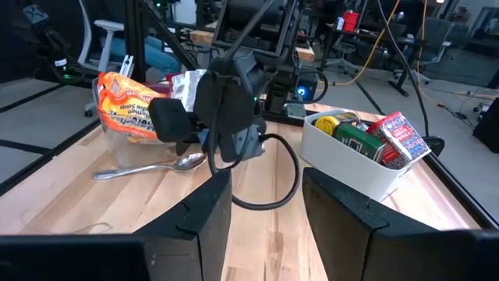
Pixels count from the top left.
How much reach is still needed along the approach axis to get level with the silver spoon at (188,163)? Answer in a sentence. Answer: The along-axis distance from the fingertips to the silver spoon at (188,163) works out to 312 mm.
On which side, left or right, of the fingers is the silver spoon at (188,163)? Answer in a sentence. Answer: Relative to my fingers, the silver spoon at (188,163) is on my left.
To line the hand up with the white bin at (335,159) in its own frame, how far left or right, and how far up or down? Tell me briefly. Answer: Go 144 mm to the right and 138 mm down.
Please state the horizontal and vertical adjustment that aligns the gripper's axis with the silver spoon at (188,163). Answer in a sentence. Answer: The gripper should go 119 mm to the left and 143 mm down.
